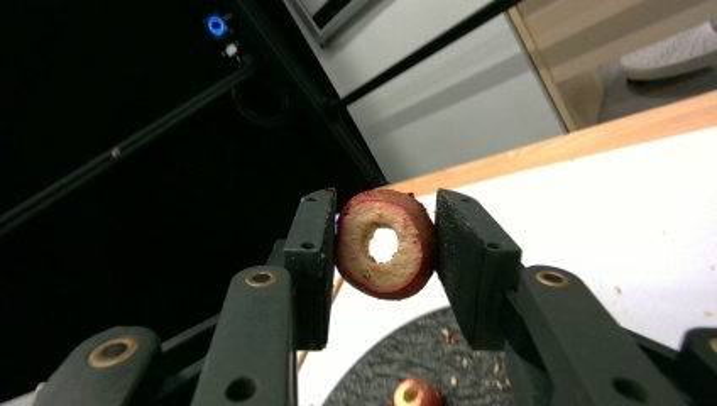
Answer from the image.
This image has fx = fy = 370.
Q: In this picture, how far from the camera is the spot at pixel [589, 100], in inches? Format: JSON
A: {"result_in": 57.4}
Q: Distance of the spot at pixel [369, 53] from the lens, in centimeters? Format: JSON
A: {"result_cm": 153.0}
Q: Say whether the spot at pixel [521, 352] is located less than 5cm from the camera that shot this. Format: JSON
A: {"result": false}
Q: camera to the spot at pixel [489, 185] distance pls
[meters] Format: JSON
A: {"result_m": 0.421}
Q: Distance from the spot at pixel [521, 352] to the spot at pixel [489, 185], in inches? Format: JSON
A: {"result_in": 14.8}
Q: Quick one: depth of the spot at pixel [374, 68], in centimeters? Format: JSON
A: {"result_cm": 155.7}
